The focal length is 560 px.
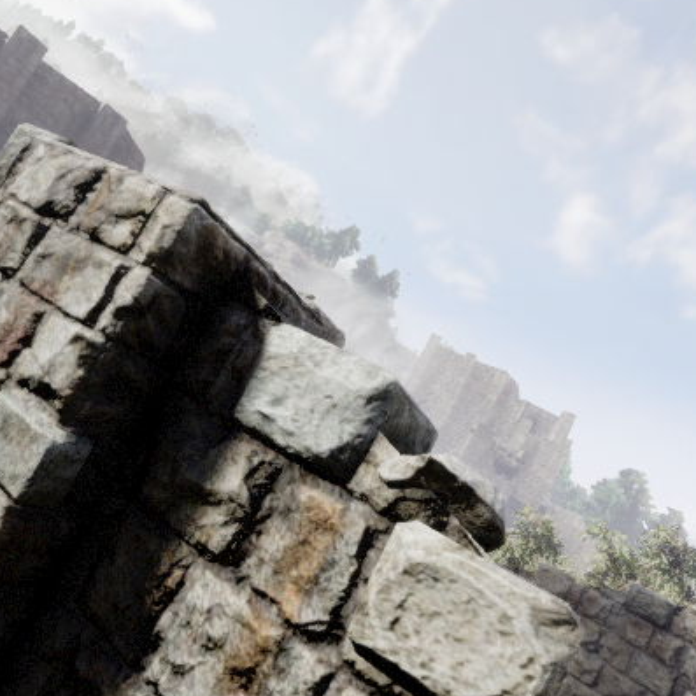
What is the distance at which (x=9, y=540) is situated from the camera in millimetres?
2119

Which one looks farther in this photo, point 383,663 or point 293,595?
point 293,595

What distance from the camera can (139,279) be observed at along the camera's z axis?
2.23 meters

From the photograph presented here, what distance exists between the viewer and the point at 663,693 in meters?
8.77

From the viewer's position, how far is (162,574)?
2187mm

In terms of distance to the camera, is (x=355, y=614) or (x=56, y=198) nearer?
(x=355, y=614)

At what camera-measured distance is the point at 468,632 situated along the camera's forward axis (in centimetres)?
169

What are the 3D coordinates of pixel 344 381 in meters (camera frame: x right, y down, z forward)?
(-0.01, 0.13, 2.13)

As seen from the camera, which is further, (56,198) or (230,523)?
(56,198)

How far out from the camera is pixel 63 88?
2588cm

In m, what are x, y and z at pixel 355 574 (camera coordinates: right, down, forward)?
(0.03, 0.78, 1.91)

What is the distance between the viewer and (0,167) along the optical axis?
3.55 m

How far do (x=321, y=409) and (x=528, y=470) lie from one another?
68.4m

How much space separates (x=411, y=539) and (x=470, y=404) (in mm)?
68122

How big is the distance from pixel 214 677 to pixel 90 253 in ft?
5.68

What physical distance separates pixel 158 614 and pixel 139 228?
152 cm

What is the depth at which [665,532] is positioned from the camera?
14.9 metres

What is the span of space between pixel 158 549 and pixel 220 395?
653 millimetres

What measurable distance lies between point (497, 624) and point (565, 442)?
2725 inches

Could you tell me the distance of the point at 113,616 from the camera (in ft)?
7.22

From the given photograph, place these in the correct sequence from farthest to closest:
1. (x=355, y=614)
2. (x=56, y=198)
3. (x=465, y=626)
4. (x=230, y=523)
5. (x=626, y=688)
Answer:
(x=626, y=688) → (x=56, y=198) → (x=230, y=523) → (x=355, y=614) → (x=465, y=626)

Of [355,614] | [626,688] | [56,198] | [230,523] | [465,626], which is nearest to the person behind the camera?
[465,626]

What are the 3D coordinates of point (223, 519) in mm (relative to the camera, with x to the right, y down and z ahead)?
(-478, 668, 2171)
